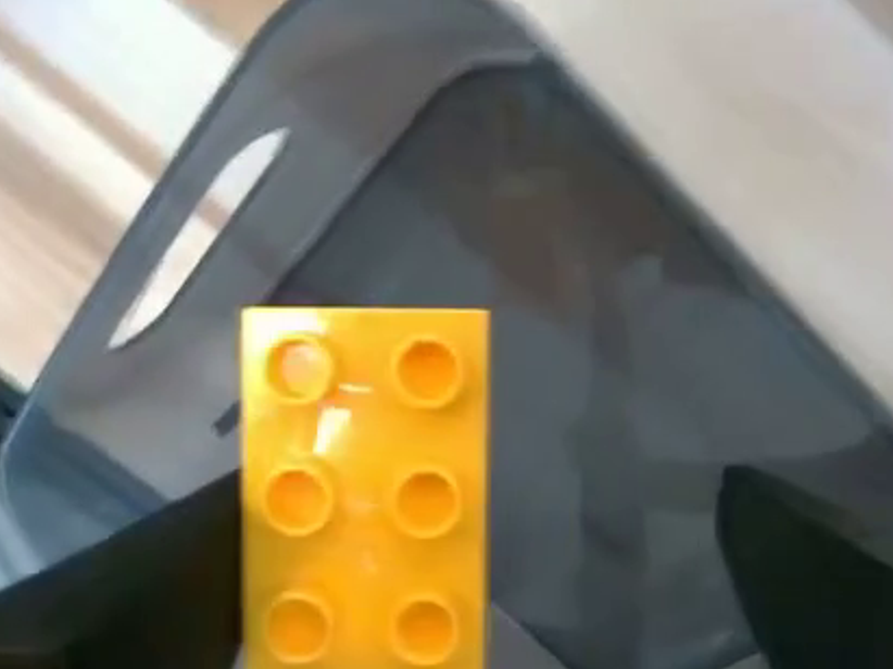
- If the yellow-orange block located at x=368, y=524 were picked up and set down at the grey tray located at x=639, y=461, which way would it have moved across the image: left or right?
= right
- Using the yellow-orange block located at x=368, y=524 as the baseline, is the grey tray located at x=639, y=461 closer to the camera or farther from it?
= farther
